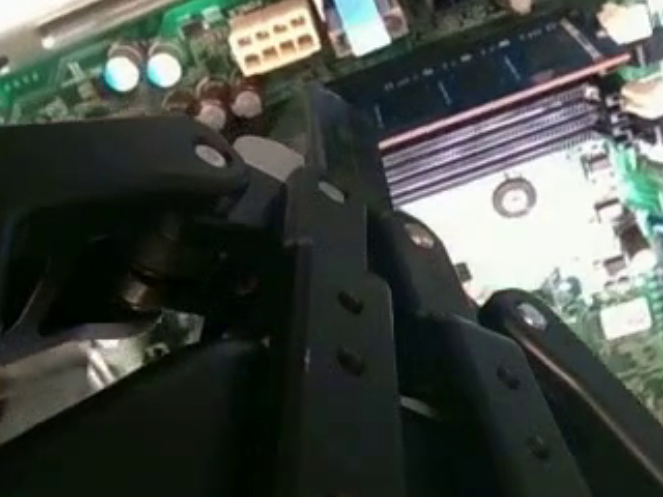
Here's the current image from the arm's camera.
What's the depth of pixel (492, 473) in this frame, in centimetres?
about 8.1 cm
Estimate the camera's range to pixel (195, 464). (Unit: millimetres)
about 73 mm
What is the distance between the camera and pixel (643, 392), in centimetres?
about 25.6 cm
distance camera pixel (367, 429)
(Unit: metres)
about 0.076 m
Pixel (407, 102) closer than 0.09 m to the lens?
nope
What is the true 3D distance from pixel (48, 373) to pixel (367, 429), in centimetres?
about 19.3 cm
